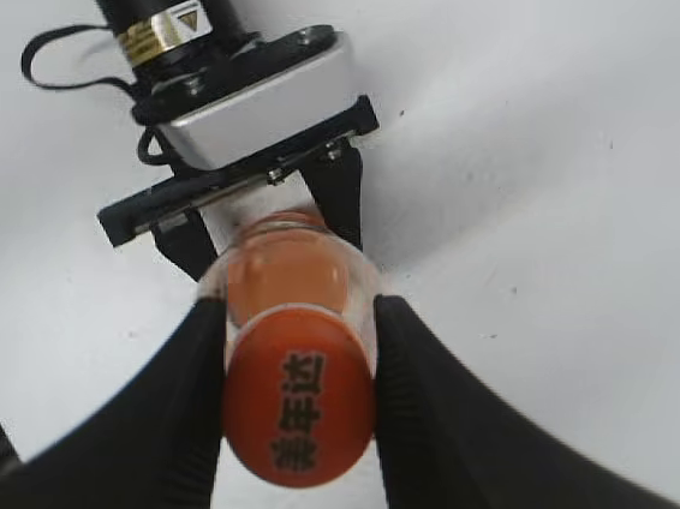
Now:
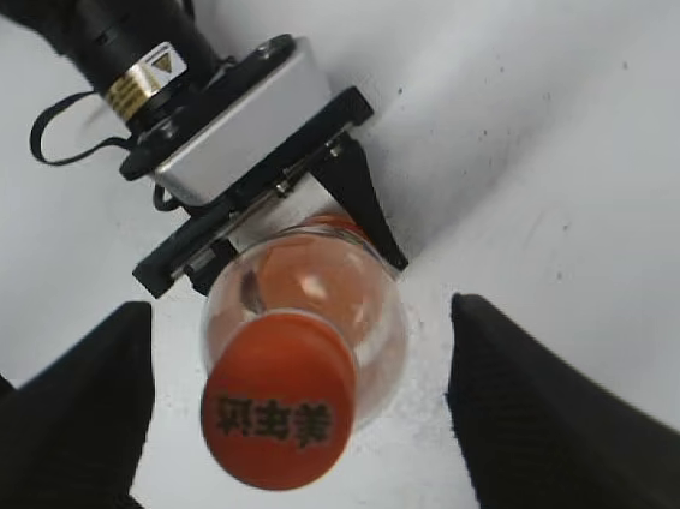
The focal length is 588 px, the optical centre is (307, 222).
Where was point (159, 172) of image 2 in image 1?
[174, 125]
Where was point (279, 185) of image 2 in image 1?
[272, 171]
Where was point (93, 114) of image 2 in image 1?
[91, 48]
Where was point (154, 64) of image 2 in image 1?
[180, 18]
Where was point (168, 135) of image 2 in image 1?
[192, 91]
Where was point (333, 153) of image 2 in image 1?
[331, 155]
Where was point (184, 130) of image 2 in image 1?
[208, 91]
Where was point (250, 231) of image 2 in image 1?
[222, 208]
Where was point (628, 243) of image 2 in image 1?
[573, 313]
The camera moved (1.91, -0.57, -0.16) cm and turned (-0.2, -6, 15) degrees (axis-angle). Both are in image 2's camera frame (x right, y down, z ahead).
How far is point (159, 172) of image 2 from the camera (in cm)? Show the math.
Match in image 1: (174, 125)
Lens distortion: small
With the camera's turn undone = (174, 125) rotated by (0.2, 6, -15) degrees = (216, 154)
Disparity in x = 216 - 159 = 57 px
Pixels from centre = 216 - 307 = -91 px
Depth = (focal length · move right - pixels from centre · move ahead) / disparity = (588 · 1.91 - (-91) · (-0.16)) / 57 = (1123.08 - 14.56) / 57 = 1108.52 / 57 = 19.4 cm
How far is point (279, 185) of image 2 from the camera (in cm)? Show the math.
Match in image 1: (272, 171)
Lens distortion: small
With the camera's turn undone = (272, 171) rotated by (0.2, 6, -15) degrees = (321, 172)
Disparity in x = 321 - 279 = 42 px
Pixels from centre = 321 - 307 = 14 px
Depth = (focal length · move right - pixels from centre · move ahead) / disparity = (588 · 1.91 - 14 · (-0.16)) / 42 = (1123.08 - (-2.24)) / 42 = 1125.32 / 42 = 26.8 cm
